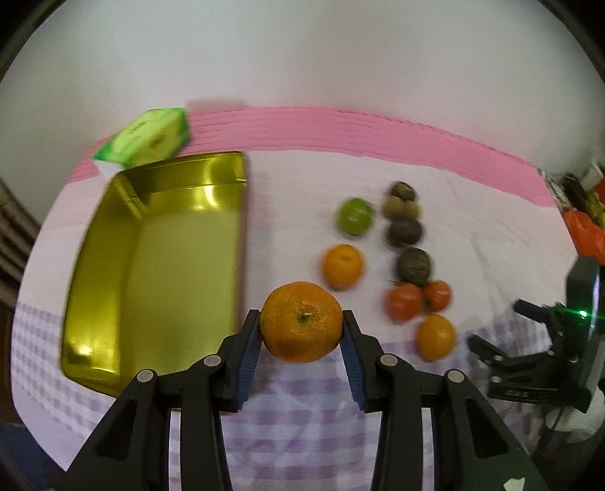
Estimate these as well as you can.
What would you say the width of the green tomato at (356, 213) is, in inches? Best guess: 1.4 inches.
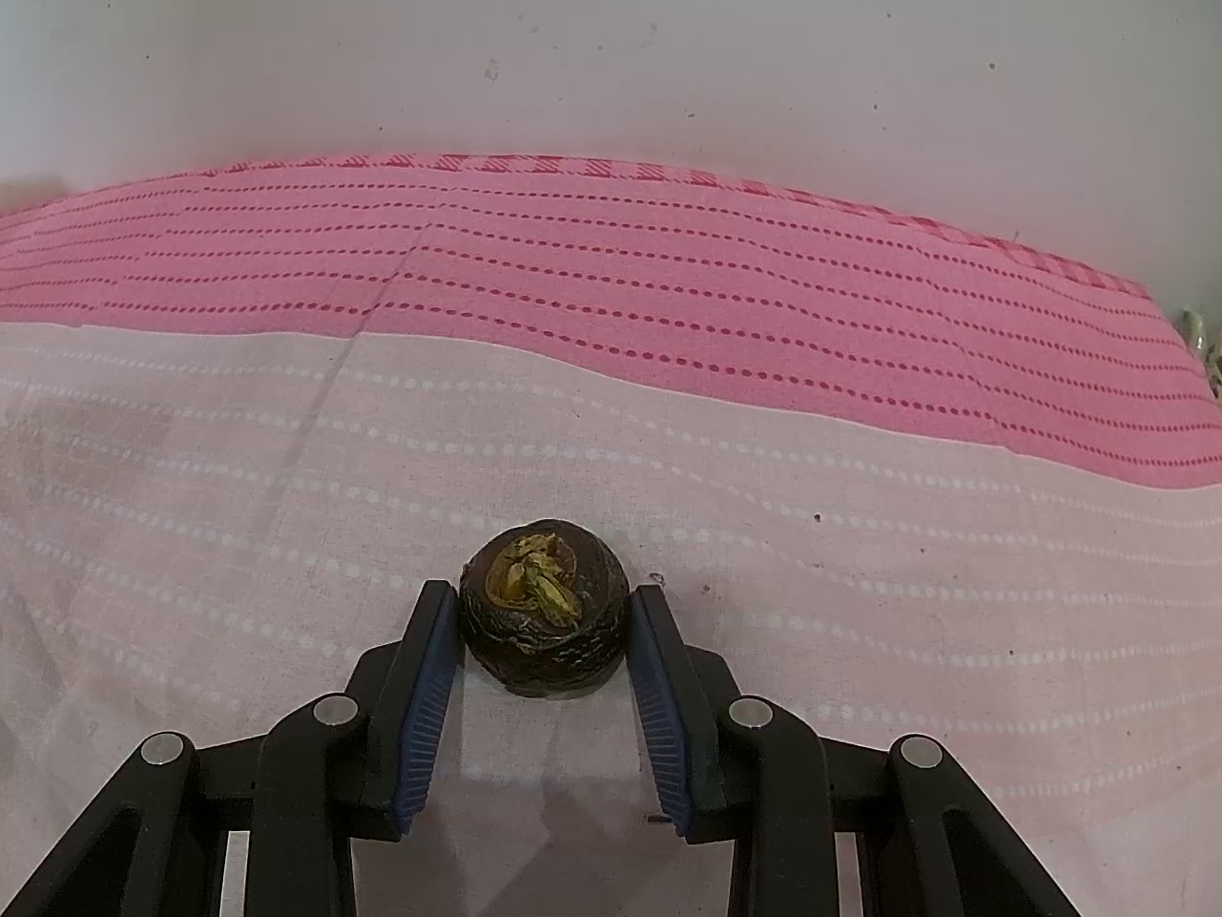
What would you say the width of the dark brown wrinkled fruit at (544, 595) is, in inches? Best guess: 1.3 inches.
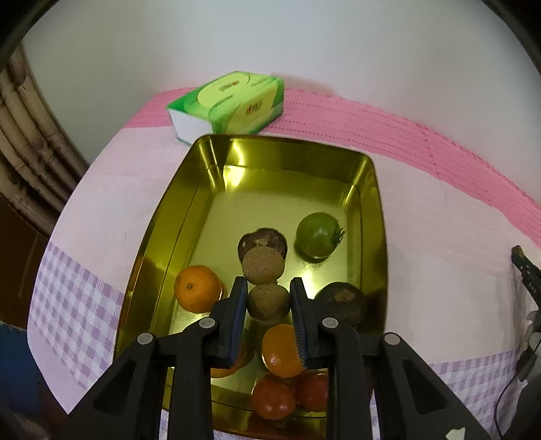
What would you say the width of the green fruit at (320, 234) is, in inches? Best guess: 1.4 inches.
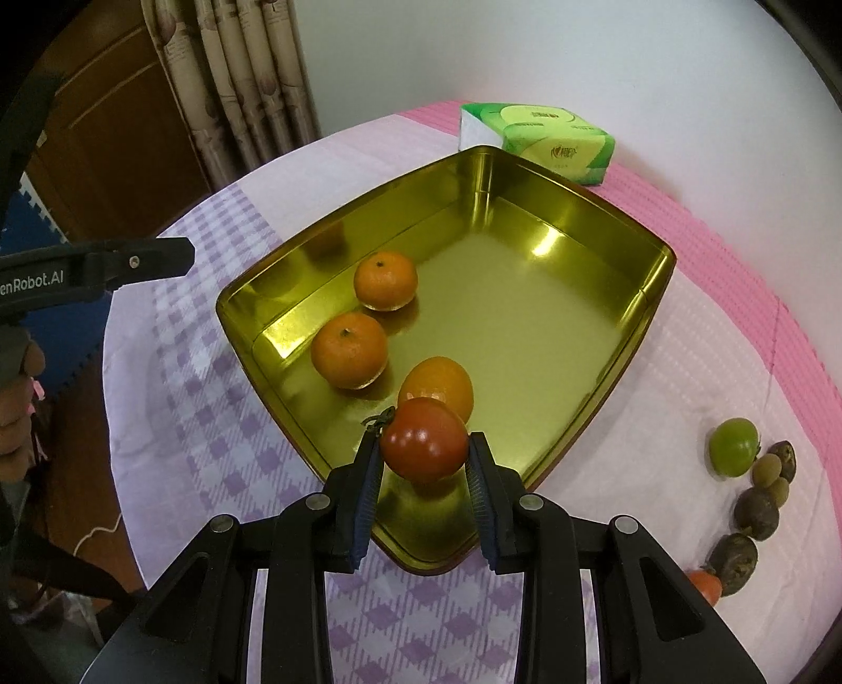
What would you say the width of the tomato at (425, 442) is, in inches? Best guess: 1.1 inches.
